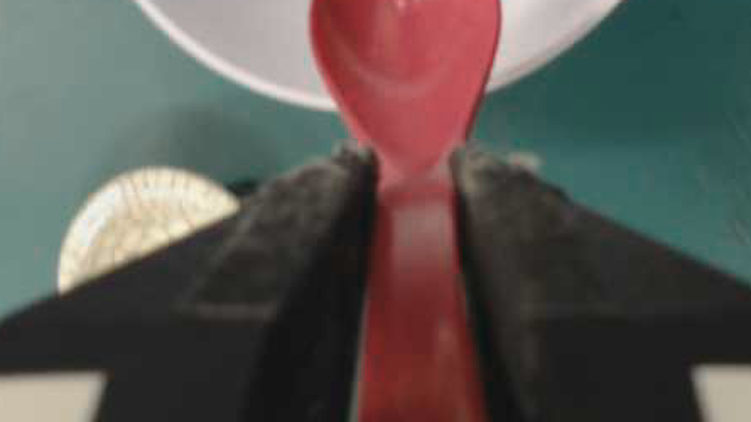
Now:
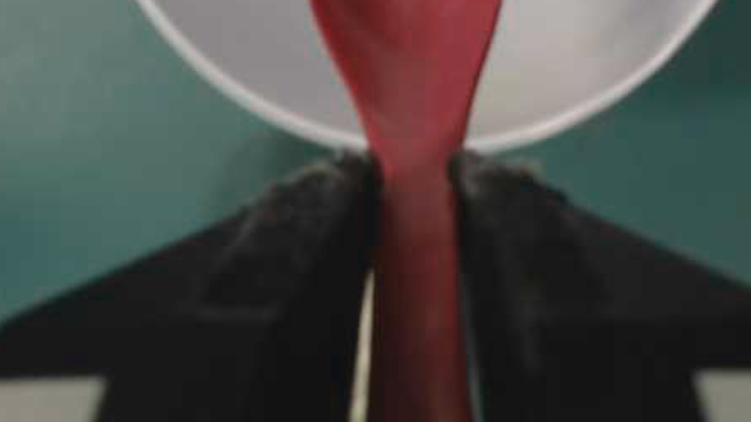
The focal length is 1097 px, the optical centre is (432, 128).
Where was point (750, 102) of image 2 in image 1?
[628, 154]
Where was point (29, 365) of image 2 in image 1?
on the gripper
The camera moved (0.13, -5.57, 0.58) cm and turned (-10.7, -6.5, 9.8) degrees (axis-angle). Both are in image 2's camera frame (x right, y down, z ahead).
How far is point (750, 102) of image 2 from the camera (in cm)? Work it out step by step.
Match in image 1: (628, 154)
Lens distortion: small
With the camera's turn undone = (628, 154) rotated by (10.7, 6.5, -9.8) degrees = (747, -100)
Shift in y = -100 - 102 = -202 px
Pixels from centre = -100 - 128 = -228 px
Depth = (focal length * move down - pixels from centre * move ahead) / shift = (1097 * (-5.57) - (-228) * 0.58) / (-202) = (-6110.29 - (-132.24)) / (-202) = -5978.05 / (-202) = 29.6 cm
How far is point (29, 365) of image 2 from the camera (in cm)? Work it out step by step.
Match in image 1: it moves with the camera, so can't triangulate
Depth: about 7.9 cm
